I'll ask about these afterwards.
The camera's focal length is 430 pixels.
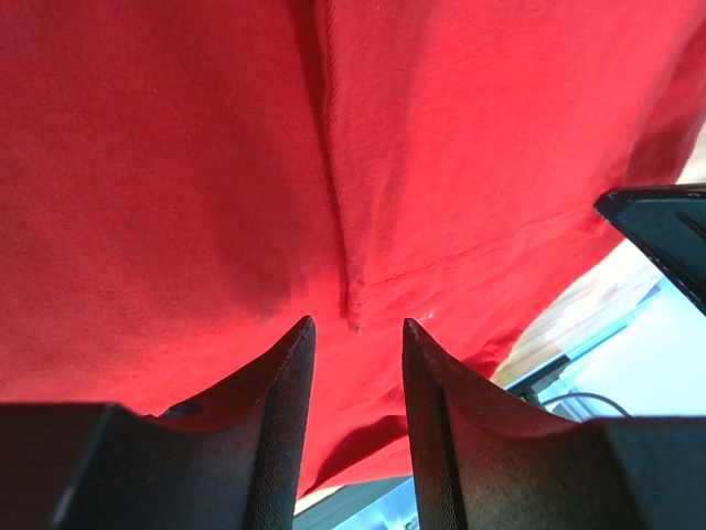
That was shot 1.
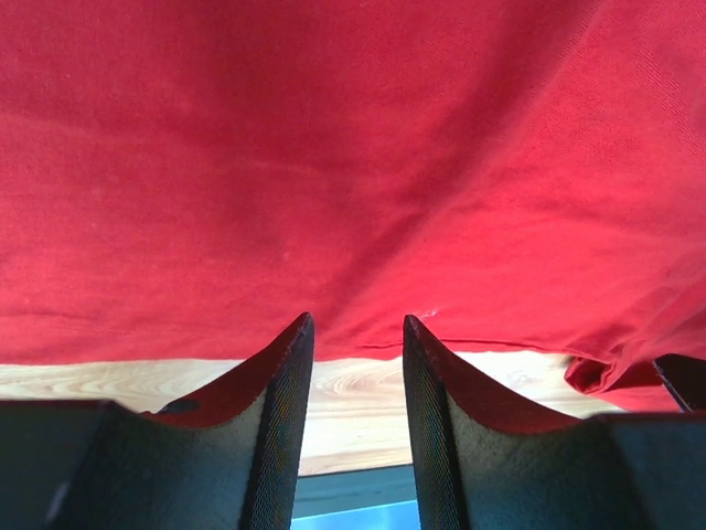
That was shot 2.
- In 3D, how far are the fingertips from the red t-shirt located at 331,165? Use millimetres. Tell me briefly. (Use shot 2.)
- Estimated at 55 millimetres.
